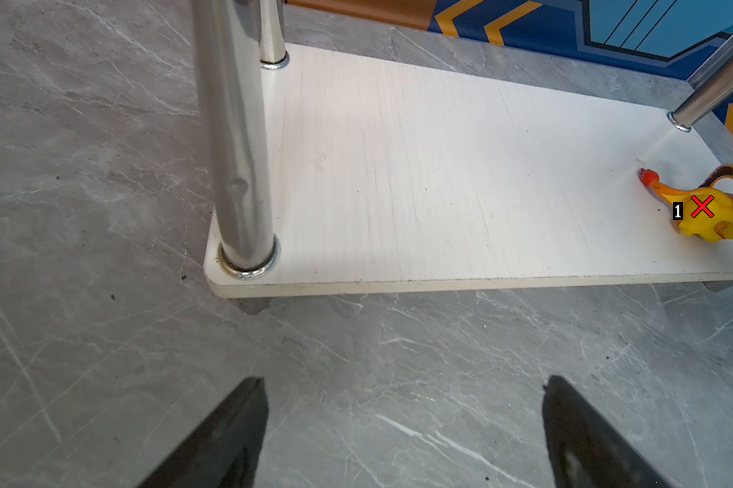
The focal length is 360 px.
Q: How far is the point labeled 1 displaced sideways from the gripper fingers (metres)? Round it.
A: right by 0.25
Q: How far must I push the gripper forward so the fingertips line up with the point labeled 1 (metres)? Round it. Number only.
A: 0.19
